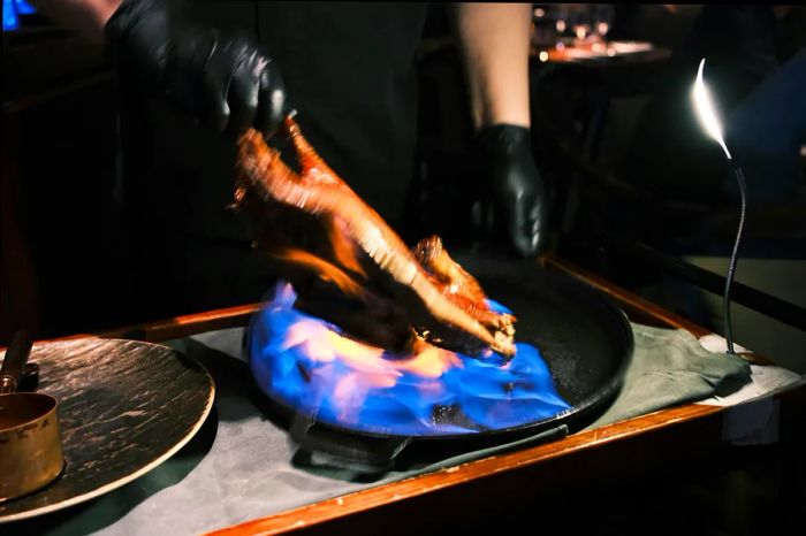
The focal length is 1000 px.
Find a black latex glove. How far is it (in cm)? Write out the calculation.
Position in the image: (512, 189)
Edge pixels: (499, 124), (527, 255)
Apparent span = sqrt((527 - 499)**2 + (255 - 124)**2) = 134 px
True span ~ 14.7 cm
Distance = focal length * true span / apparent span = 1000 * 14.7 / 134 = 109.7 cm
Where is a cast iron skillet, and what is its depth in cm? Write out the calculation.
Position in the image: (542, 323)
Edge pixels: (304, 451), (618, 309)
Apparent span = sqrt((618 - 304)**2 + (451 - 309)**2) = 345 px
True span ~ 31.6 cm
Distance = focal length * true span / apparent span = 1000 * 31.6 / 345 = 91.6 cm
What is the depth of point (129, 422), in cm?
77.6
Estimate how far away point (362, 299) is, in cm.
87.2
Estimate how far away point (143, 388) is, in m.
0.819
